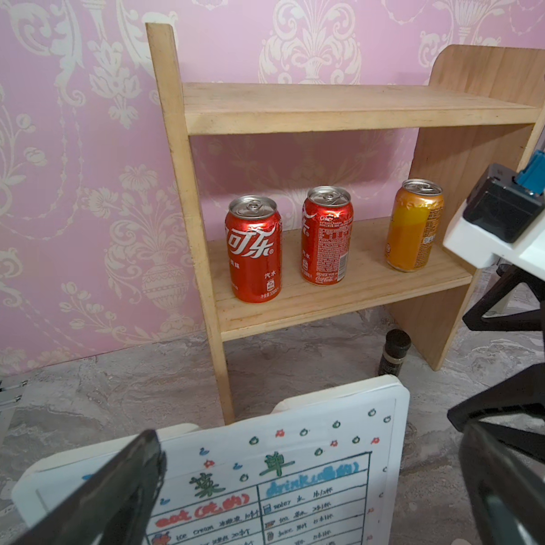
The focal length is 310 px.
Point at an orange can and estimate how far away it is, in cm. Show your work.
Pixel: (419, 201)
Endpoints: (391, 219), (436, 231)
Size in the image = √((436 − 391)² + (231 − 219)²) = 47 px
Real size ≈ 6.2 cm
Depth = focal length × real size ÷ size in the image = 310 × 6.2 ÷ 47 = 40.9 cm
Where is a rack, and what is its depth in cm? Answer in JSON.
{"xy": [480, 110], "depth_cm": 31.3}
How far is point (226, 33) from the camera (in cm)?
41.6
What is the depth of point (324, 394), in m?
0.198
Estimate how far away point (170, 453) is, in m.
0.173
